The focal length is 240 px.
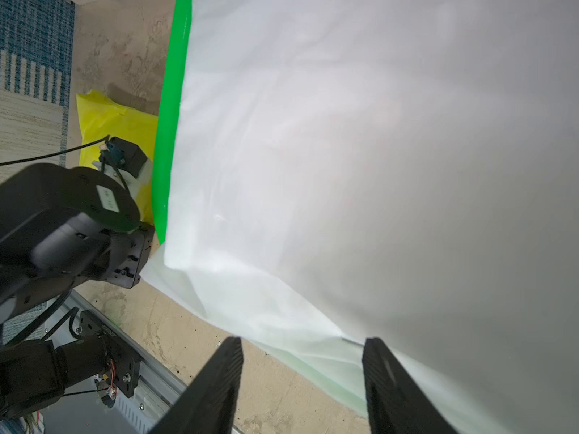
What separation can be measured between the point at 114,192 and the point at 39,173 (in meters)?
0.04

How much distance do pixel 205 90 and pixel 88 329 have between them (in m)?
0.56

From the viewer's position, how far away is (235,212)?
0.14 m

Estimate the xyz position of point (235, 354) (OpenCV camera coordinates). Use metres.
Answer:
(-0.019, 0.045, 0.086)

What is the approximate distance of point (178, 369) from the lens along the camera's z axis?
0.37 meters

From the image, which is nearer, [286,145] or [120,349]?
[286,145]

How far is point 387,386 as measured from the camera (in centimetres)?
7.1

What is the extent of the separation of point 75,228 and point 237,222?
128 mm

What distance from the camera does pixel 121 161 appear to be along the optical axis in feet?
0.92

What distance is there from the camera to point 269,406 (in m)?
0.28

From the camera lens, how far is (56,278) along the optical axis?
0.676ft

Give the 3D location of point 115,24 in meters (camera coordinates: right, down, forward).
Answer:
(-0.309, -0.320, 0.450)

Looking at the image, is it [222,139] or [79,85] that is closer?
[222,139]

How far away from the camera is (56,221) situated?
0.563 ft

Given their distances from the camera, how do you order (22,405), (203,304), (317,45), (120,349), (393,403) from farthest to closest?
(120,349)
(22,405)
(203,304)
(317,45)
(393,403)

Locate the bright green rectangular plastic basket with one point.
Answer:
(171, 113)

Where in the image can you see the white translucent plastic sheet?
(372,149)

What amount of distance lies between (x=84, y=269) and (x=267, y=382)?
21.4 cm

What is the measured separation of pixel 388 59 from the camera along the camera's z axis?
9.2 centimetres
